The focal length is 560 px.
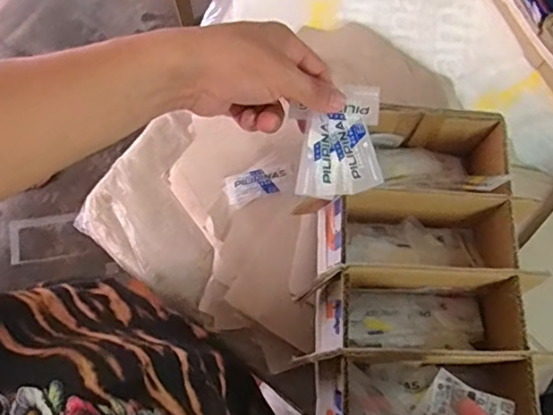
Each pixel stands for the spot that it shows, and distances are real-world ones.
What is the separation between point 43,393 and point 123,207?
0.354m

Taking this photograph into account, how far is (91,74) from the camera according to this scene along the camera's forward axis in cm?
35.1

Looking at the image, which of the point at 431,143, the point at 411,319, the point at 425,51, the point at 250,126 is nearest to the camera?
the point at 250,126

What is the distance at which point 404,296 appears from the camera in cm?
49.5

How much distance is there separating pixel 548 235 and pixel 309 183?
279mm

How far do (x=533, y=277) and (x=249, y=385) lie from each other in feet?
0.893

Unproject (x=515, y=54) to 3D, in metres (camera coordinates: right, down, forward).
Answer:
(0.263, -0.169, 0.612)

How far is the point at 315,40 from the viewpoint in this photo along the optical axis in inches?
23.94

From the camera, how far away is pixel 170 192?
0.581 metres

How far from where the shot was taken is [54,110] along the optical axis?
0.350 metres

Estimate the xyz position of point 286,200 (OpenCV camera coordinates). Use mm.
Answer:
(10, -7, 547)

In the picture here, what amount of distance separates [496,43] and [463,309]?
0.303 m

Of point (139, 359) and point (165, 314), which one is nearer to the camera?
point (139, 359)

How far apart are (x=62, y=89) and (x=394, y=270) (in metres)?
0.283

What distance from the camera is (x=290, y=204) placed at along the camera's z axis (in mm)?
547

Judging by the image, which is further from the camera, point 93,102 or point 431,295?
point 431,295

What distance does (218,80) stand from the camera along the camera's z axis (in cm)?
37.0

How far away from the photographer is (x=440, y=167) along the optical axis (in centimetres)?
53.5

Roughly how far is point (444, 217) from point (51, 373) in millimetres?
366

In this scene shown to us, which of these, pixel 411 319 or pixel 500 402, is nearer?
pixel 500 402

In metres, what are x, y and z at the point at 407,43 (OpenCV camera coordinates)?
(0.146, -0.183, 0.622)

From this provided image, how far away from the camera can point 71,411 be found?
0.259m

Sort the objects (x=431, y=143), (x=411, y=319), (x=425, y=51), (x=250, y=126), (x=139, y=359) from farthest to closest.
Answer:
(x=425, y=51) → (x=431, y=143) → (x=411, y=319) → (x=250, y=126) → (x=139, y=359)
